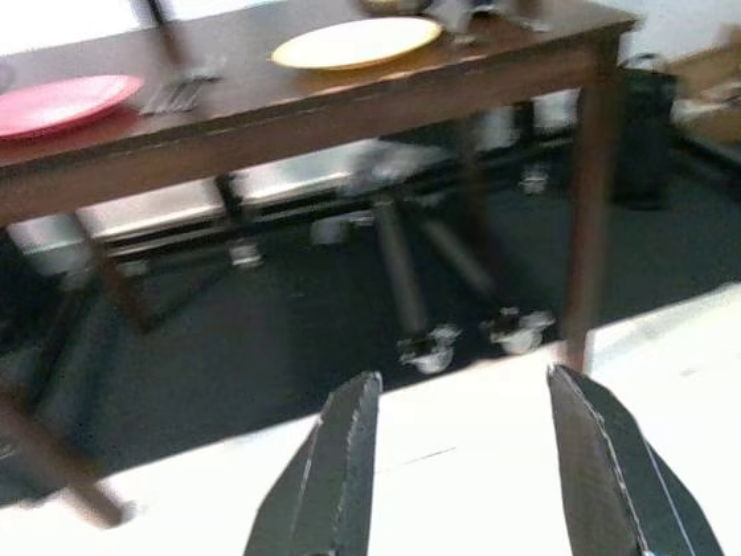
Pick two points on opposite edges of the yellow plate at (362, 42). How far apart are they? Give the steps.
True size: about 23.7 cm
Edge pixels: (271, 58), (441, 30)
Apparent size = sqrt((441 - 271)^2 + (58 - 30)^2) = 172 px
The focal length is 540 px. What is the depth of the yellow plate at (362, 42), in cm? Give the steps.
Distance from the camera = focal length * true size / apparent size = 540 * 23.7 / 172 = 74.4 cm
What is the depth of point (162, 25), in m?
1.028
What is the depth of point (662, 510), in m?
0.072
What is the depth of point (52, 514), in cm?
99.1
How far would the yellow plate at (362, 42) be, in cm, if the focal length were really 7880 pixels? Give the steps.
Distance from the camera = focal length * true size / apparent size = 7880 * 23.7 / 172 = 1085.8 cm
